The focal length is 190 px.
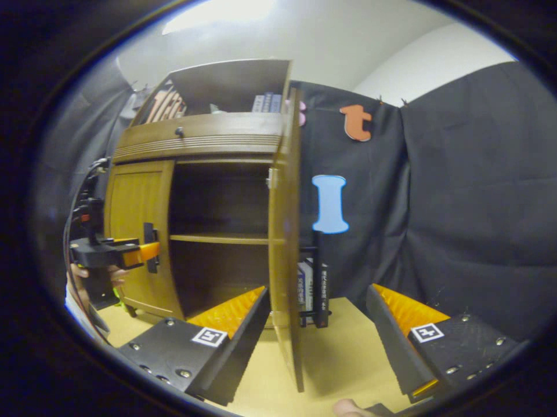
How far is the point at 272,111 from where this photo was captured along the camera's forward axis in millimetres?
667

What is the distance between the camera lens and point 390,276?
82.3 centimetres

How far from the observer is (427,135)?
27.74 inches

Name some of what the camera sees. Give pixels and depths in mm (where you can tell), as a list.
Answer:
- floor (338, 347): 390 mm
- cabinet (199, 138): 442 mm
- black handle (149, 231)

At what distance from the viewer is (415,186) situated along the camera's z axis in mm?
792

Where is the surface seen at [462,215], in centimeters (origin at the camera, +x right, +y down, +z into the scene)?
(75.4, 2.9, 49.2)

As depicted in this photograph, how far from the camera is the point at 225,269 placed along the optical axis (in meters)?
0.759

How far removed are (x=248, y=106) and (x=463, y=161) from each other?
1.093 metres

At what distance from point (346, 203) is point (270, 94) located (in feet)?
2.249

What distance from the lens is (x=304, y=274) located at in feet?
1.784

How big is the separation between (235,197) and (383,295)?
2.431 feet

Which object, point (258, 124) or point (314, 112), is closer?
point (258, 124)

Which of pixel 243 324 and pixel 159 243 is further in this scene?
pixel 159 243

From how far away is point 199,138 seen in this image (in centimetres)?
44.2

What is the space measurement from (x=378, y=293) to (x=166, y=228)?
1.551ft

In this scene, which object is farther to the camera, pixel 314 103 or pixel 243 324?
pixel 314 103

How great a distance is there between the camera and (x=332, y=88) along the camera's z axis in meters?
0.932

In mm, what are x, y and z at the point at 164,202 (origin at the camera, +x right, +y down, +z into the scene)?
(-300, -19, 421)
